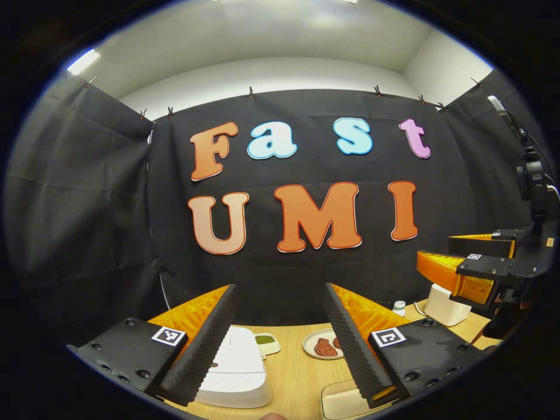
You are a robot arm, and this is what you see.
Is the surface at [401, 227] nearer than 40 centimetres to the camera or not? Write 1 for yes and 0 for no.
0
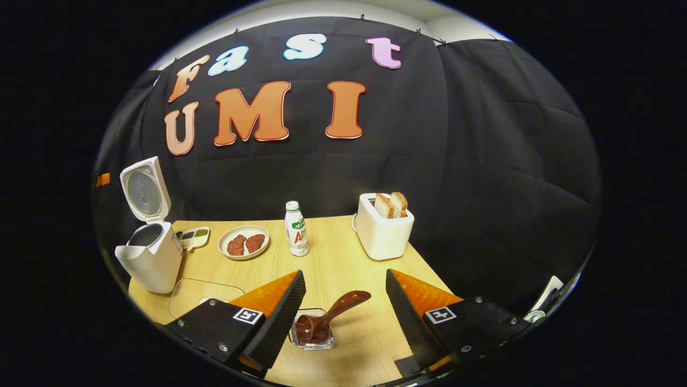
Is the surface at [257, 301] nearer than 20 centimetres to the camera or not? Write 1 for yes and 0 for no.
1
